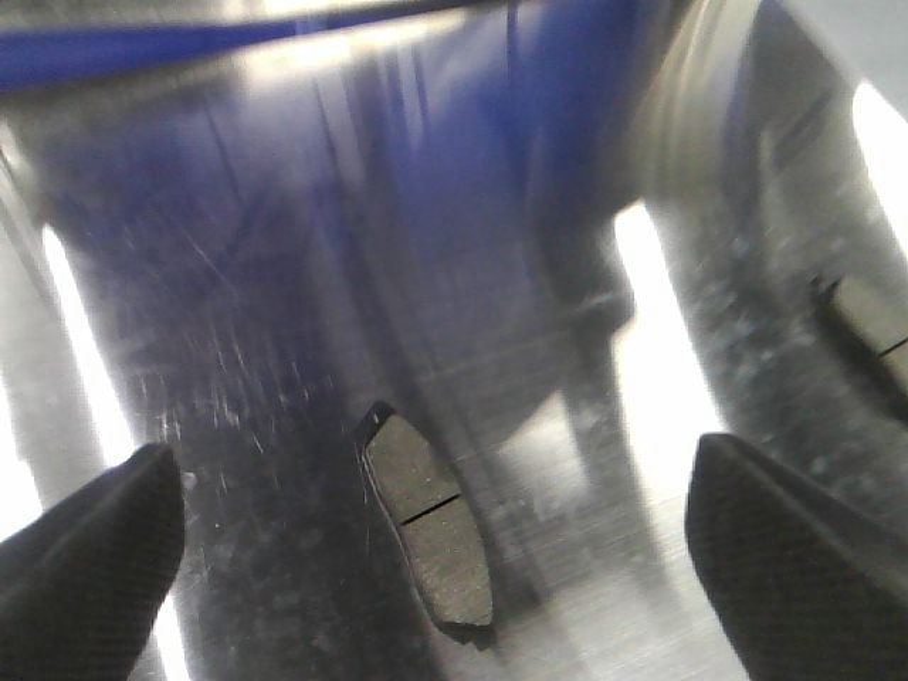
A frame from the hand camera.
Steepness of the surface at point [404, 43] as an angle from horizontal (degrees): 0
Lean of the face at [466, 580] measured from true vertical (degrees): 88
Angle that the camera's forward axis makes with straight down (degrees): 27
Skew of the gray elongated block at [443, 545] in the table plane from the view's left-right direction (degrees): 64
